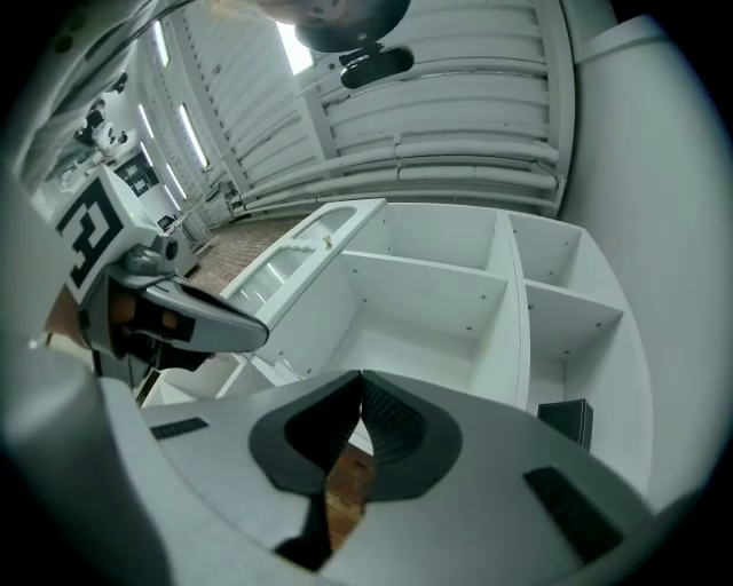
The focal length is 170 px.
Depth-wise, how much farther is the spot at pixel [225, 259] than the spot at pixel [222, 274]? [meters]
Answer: 0.26 meters
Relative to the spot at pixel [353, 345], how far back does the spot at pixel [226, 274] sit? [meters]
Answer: 0.79 meters
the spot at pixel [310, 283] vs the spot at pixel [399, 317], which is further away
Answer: the spot at pixel [399, 317]
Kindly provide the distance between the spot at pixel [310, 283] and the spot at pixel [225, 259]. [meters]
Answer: 1.89 meters
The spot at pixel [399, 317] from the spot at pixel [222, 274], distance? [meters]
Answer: 1.65 meters
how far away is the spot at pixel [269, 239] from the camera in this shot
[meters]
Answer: 1.54 meters
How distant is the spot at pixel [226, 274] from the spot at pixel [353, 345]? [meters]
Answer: 1.46 meters
